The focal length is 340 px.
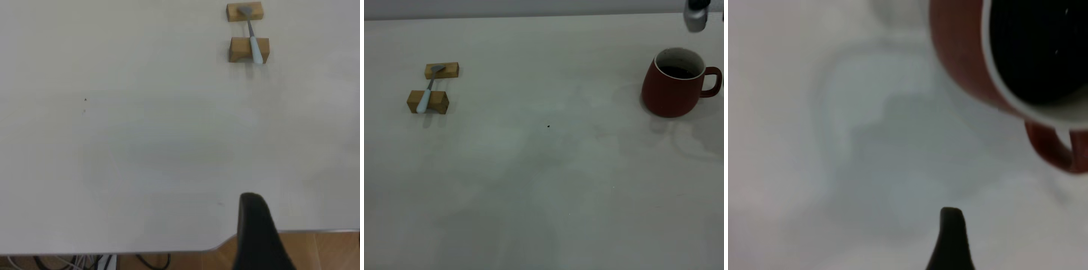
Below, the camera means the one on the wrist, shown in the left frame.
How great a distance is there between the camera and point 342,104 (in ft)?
1.78

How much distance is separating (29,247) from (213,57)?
0.40 m

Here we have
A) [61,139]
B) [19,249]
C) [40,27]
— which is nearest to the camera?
[19,249]

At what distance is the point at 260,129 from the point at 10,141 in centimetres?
37.0

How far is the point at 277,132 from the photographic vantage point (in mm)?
520

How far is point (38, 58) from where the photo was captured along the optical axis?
579mm

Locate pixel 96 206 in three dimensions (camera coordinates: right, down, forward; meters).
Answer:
(-0.118, 0.091, 0.469)

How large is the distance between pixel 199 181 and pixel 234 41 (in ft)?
0.78

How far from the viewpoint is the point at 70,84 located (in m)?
0.56

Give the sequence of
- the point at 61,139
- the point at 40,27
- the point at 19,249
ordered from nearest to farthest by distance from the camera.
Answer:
1. the point at 19,249
2. the point at 61,139
3. the point at 40,27

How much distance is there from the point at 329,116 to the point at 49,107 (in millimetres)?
432

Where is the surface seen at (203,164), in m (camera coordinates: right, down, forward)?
(0.029, 0.037, 0.497)

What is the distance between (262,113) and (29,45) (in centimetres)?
40.8

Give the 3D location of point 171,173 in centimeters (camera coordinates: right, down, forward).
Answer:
(-1.8, 4.9, 49.0)

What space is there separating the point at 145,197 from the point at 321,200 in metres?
0.24

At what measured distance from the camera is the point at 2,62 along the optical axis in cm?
57.5

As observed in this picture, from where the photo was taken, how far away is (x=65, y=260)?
134.2 centimetres

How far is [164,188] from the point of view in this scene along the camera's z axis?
18.94 inches

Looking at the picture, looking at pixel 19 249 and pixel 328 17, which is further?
pixel 328 17

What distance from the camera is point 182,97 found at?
1.798 ft

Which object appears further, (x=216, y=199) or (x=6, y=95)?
(x=6, y=95)

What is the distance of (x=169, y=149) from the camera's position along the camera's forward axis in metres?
0.51

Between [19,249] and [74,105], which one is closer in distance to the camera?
[19,249]
